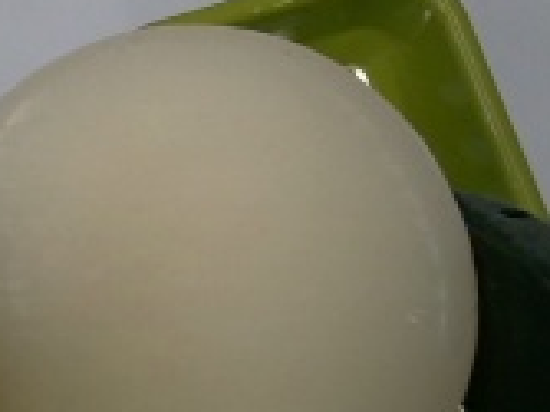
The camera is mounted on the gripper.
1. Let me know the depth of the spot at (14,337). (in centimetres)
7.5cm
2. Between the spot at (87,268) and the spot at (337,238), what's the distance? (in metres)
0.027m
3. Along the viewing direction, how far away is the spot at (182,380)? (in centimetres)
7.7cm
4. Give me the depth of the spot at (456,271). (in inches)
3.4in
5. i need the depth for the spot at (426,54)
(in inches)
7.4in
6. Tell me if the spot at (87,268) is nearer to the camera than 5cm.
nope
